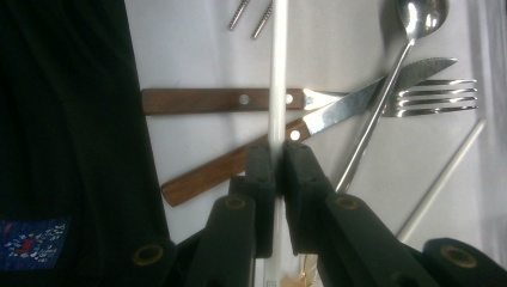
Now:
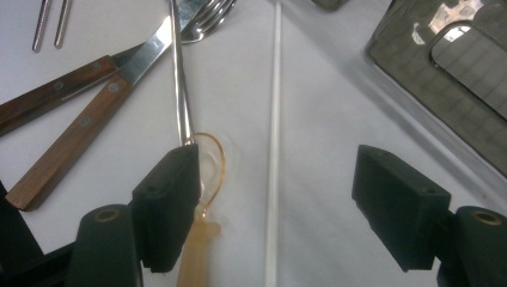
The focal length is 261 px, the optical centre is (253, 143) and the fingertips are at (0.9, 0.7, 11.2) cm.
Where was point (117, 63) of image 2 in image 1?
[307, 104]
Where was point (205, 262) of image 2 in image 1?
out of view
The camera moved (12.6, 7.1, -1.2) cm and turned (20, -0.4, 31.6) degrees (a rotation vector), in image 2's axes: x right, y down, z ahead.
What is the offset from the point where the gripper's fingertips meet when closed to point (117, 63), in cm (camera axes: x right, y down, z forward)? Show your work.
Match in image 1: (307, 104)
Lens distortion: small
Corrected for the turn = (307, 104) rotated by (-20, 0.4, -31.6) degrees = (305, 168)
Parallax in x = 305 - 117 = 188 px
Pixels from centre = 305 - 253 = 52 px
Depth = (focal length × move right - pixels from centre × move ahead) / parallax = (261 × 12.6 - 52 × (-1.2)) / 188 = (3288.6 - (-62.4)) / 188 = 3351 / 188 = 17.8 cm
Right of the camera = (x - centre x) × depth / focal length = (117 - 253) × 17.8 / 261 = -9.3 cm
Down from the camera = (y - centre y) × depth / focal length = (63 - 143) × 17.8 / 261 = -5.5 cm
Offset = (right, down, depth) - fingertips = (-9.3, -5.5, 17.8) - (0.9, 0.7, 11.2) = (-10.2, -6.2, 6.6) cm
Between the fingers? no
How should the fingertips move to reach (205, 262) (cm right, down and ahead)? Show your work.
Match in image 1: out of view, so can't triangulate
Depth by eye ≈ 14.1 cm
Right of the camera = (x - centre x) × depth / focal length = (205 - 253) × 14.1 / 261 = -2.6 cm
Down from the camera = (y - centre y) × depth / focal length = (262 - 143) × 14.1 / 261 = 6.4 cm
Offset = (right, down, depth) - fingertips = (-2.6, 6.4, 14.1) - (0.9, 0.7, 11.2) = (-3.5, 5.7, 2.9) cm
Between the fingers? no
